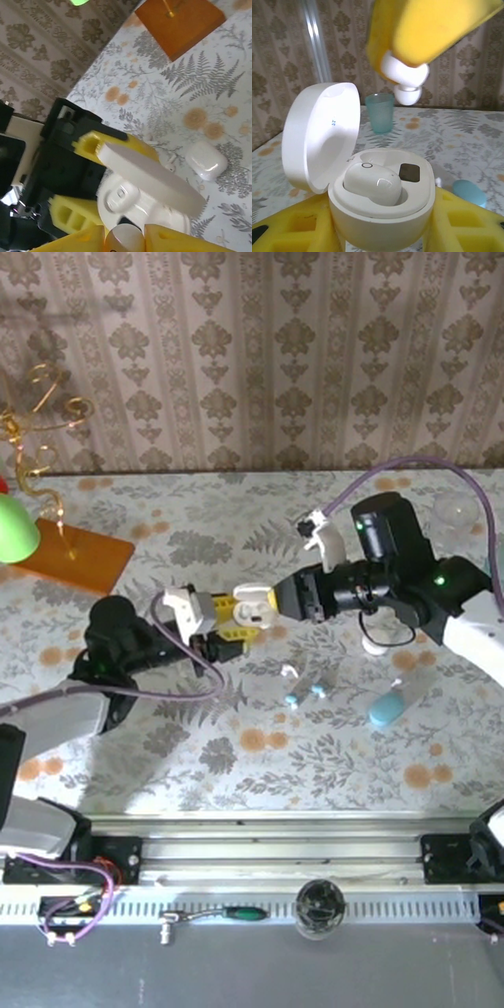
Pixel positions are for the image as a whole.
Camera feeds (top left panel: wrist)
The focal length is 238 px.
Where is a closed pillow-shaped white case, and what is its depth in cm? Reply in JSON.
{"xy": [206, 161], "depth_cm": 33.6}
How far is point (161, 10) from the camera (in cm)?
52.4
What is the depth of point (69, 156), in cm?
19.0
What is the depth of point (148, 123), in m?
0.448
